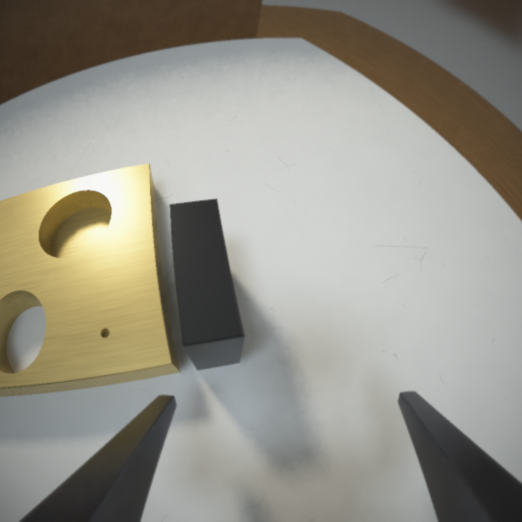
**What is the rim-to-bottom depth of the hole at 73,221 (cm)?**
1.7 cm.

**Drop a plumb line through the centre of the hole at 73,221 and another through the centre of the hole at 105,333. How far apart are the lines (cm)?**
7.4 cm.

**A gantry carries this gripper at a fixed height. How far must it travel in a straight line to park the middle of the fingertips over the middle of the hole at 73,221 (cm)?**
15.0 cm.

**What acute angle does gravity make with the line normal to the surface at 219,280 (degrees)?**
0 degrees.

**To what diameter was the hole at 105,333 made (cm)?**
0.5 cm.

